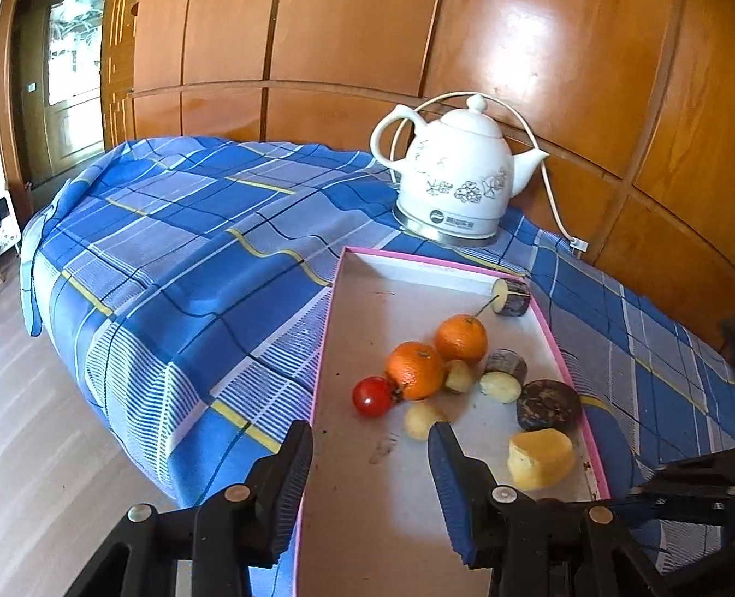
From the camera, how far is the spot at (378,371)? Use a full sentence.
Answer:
The range from the camera to the spot at (378,371) is 0.236 m.
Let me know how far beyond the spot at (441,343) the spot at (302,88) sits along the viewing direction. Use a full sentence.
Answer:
How much farther the spot at (302,88) is than the spot at (441,343) from the camera: 0.375 m.
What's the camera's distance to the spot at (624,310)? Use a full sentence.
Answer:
The z-distance from the camera to the spot at (624,310) is 0.395 m.
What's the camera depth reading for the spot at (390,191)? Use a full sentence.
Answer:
Seen from the camera, the spot at (390,191) lies at a depth of 0.513 m.
